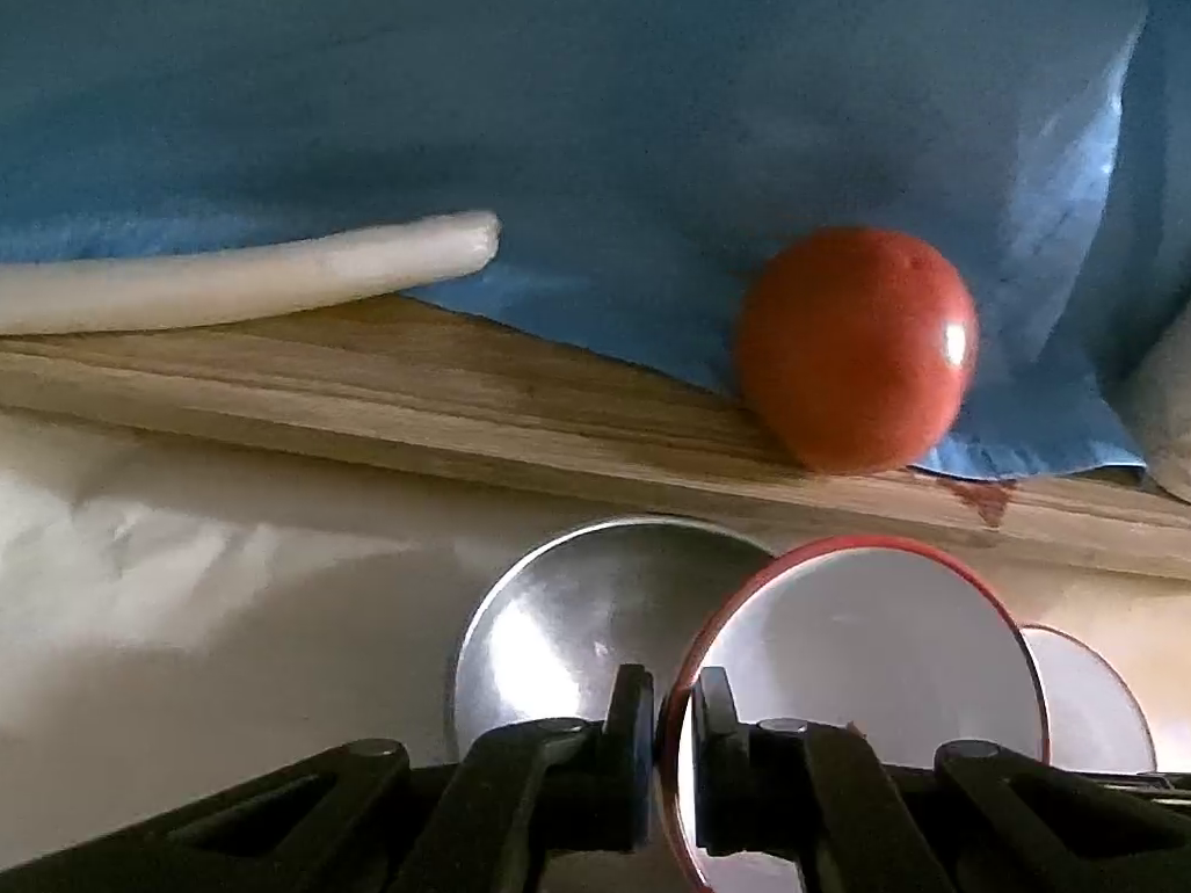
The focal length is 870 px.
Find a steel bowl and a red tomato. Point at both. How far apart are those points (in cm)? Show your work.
Steel bowl: pixel (608, 594), depth ≈ 23.6 cm
Red tomato: pixel (859, 327), depth ≈ 22.3 cm
Gap in the image plane ≈ 9.7 cm
Depth gap = 23.6 - 22.3 = 1.3 cm
Total distance = √(gap in the image plane² + depth gap²) = √(9.7² + 1.3²) = 9.8 cm
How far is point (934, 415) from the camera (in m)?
0.233
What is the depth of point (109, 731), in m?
0.199
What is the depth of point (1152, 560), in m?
0.293
